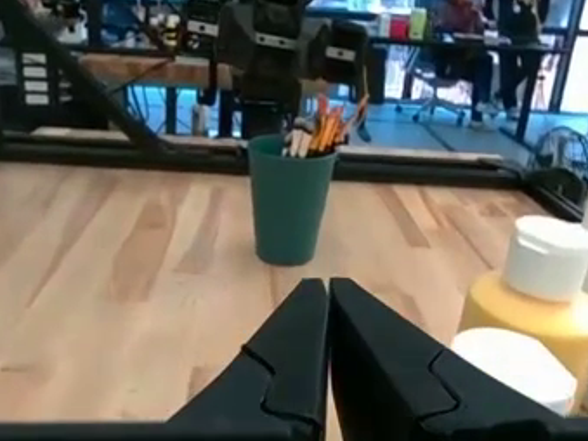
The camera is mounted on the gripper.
Question: Find the true width of the dark green cup.
Answer: approx. 64 millimetres

